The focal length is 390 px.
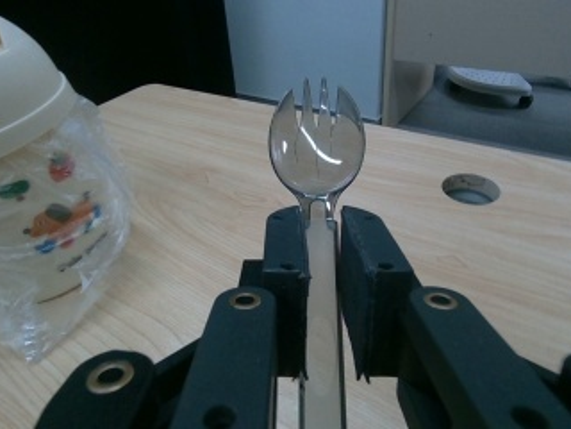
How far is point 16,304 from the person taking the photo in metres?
0.27

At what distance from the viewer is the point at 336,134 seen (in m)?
0.11

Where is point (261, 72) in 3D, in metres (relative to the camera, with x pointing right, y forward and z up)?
(-0.114, 1.841, 0.675)

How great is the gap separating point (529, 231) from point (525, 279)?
5.4cm

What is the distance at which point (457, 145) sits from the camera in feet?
1.35

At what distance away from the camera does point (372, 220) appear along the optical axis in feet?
0.32

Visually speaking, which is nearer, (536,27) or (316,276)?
(316,276)

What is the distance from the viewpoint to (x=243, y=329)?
0.202ft

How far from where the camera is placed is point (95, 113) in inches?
11.63

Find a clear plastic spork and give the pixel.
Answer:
(318,151)

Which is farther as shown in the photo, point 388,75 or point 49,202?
point 388,75

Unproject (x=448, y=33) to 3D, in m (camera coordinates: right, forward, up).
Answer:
(0.548, 1.290, 0.609)

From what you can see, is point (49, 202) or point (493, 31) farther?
point (493, 31)

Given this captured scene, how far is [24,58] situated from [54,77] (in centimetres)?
2.3

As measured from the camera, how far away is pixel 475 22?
48.21 inches

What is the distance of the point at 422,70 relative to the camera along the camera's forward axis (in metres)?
1.75

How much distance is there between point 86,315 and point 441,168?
0.34 m

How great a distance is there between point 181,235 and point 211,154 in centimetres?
14.0
